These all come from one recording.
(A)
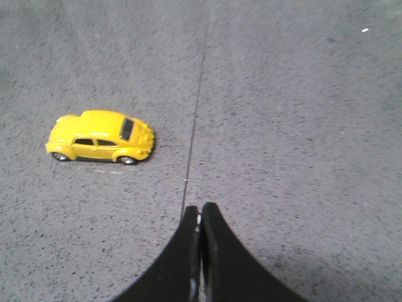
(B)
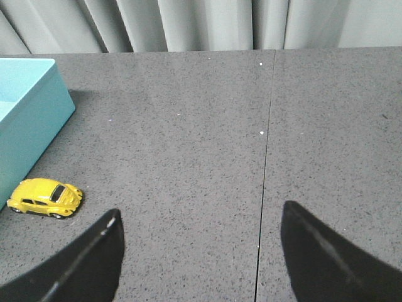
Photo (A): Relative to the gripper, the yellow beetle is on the left.
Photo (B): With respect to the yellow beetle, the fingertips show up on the right side of the frame.
